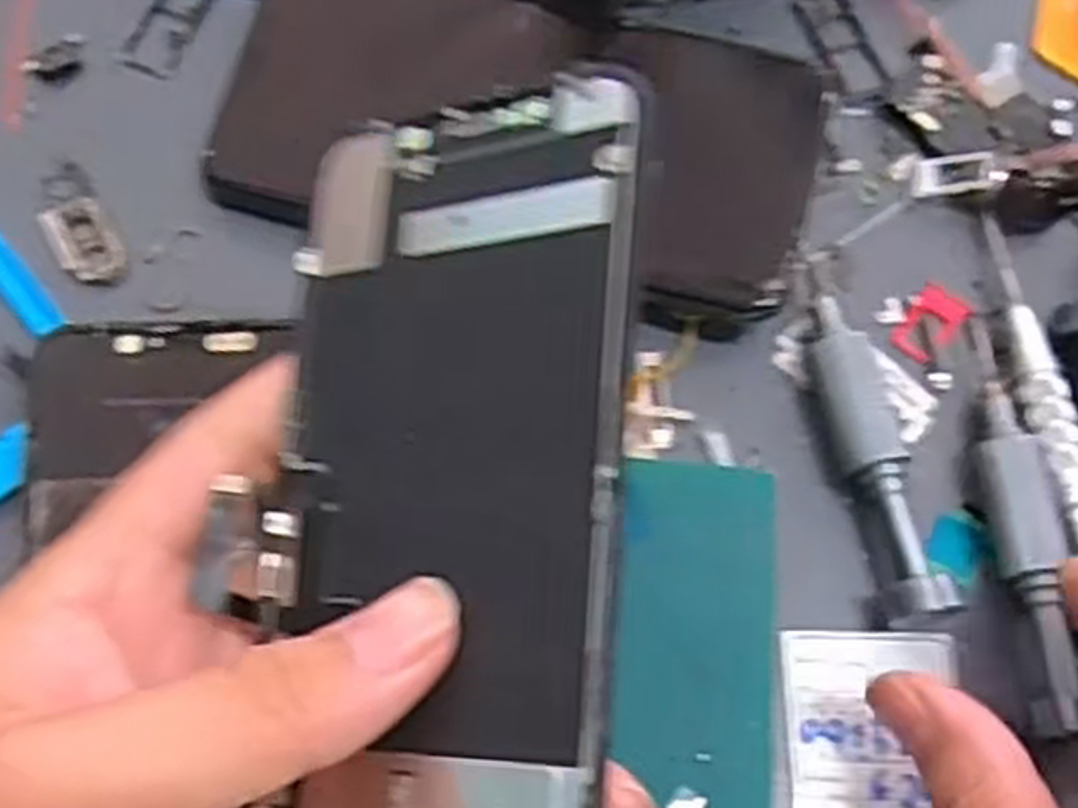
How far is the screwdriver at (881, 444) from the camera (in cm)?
30.7
